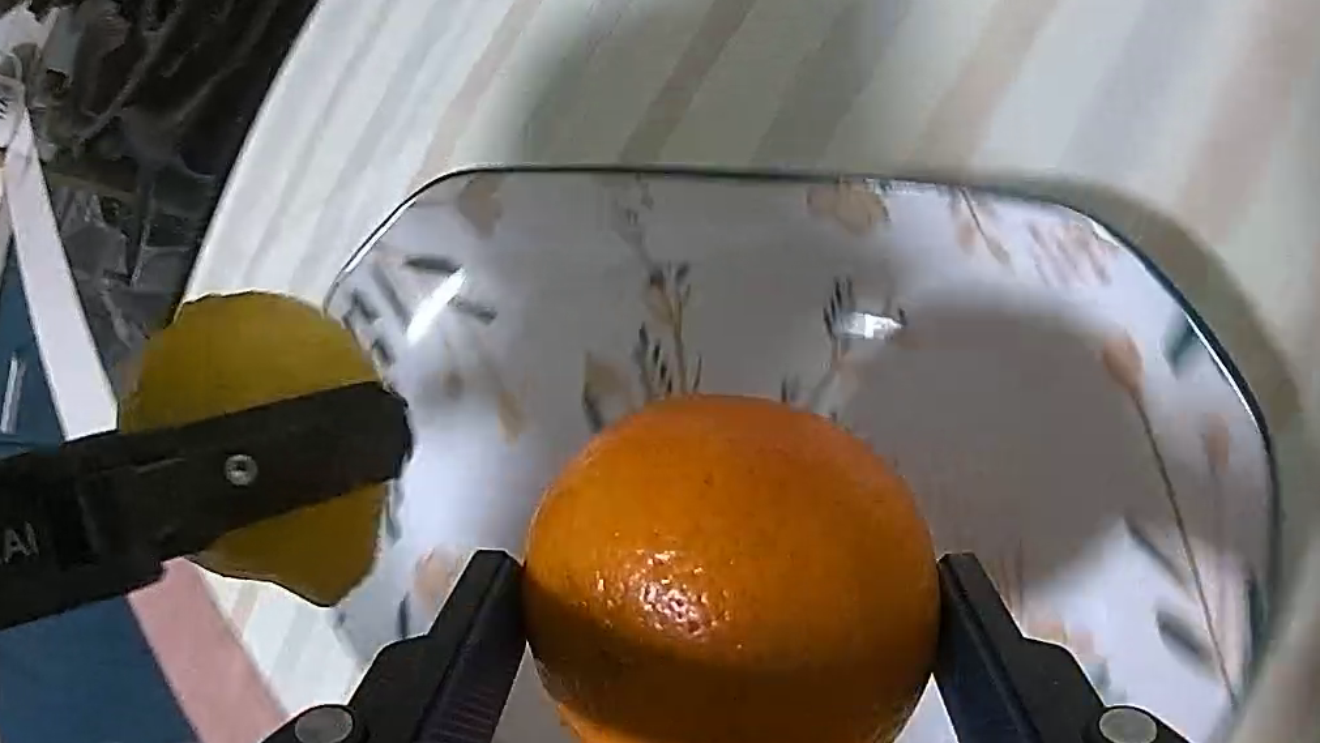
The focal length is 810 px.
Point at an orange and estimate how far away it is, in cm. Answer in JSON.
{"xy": [730, 571], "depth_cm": 9.2}
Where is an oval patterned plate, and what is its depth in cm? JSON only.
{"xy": [1064, 418], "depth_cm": 16.0}
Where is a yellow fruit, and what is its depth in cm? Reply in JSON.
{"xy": [230, 353], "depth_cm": 13.8}
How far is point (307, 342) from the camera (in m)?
0.147
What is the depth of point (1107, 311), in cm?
14.8
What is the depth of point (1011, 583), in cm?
16.3
